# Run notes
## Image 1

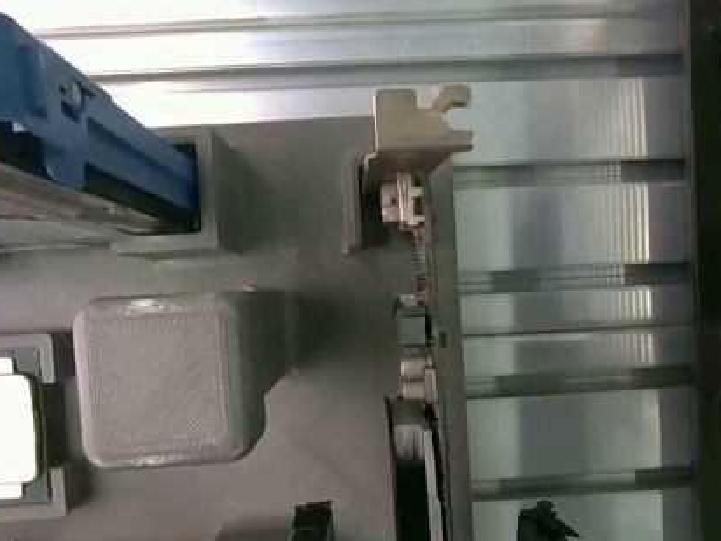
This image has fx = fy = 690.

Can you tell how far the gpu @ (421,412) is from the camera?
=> approximately 7.1 inches
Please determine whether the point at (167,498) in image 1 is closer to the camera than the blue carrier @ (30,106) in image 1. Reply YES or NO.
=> NO
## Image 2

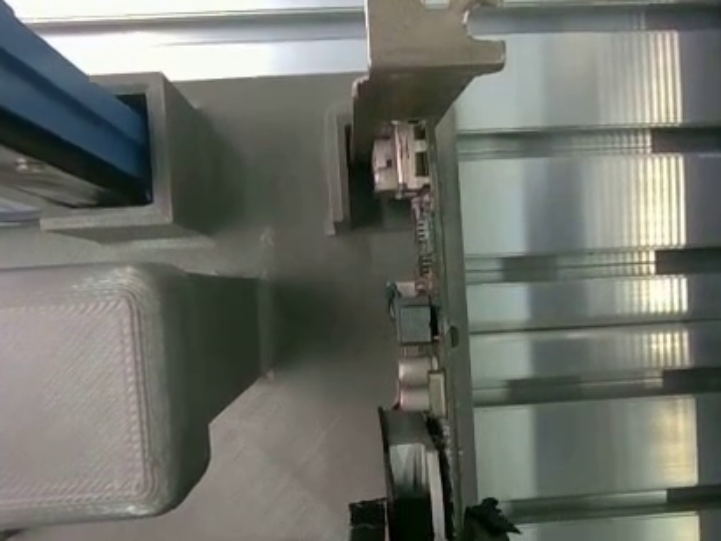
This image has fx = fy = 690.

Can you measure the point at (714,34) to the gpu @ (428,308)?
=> approximately 6.1 inches
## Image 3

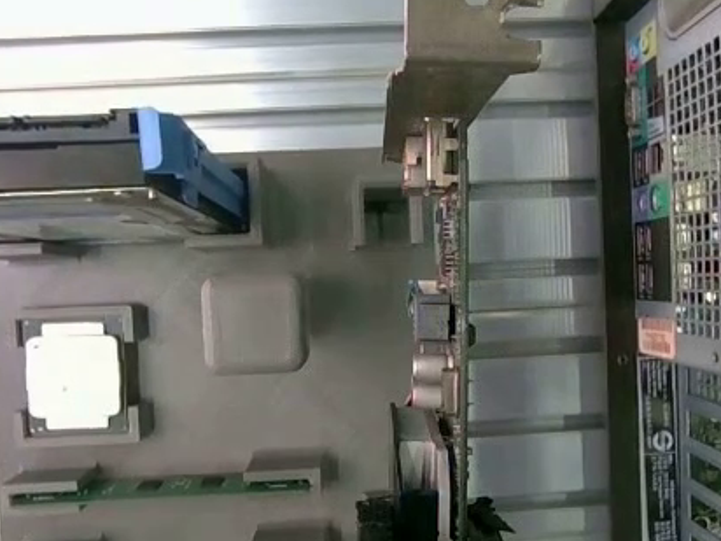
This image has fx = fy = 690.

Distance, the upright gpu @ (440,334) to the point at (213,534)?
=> approximately 9.3 inches
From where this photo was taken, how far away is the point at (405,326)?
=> approximately 13.5 inches
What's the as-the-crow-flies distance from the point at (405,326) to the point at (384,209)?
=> approximately 2.5 inches
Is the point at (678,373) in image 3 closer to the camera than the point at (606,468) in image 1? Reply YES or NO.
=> NO
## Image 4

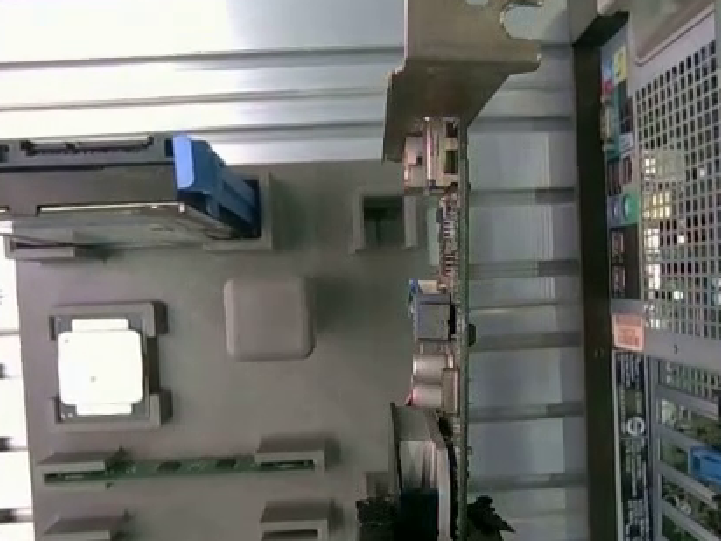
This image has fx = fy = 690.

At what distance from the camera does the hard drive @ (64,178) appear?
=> approximately 8.8 inches
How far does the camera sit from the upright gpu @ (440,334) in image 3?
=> approximately 5.8 inches
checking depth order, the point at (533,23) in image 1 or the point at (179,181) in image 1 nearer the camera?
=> the point at (179,181) in image 1
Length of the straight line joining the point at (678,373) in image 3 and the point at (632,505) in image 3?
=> approximately 2.7 inches
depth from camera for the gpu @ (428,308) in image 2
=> approximately 5.5 inches
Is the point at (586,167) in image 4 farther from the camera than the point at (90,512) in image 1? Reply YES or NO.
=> YES
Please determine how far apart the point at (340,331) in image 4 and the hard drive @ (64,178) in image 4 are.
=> approximately 7.3 inches
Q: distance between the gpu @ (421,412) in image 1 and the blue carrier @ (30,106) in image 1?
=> approximately 4.5 inches
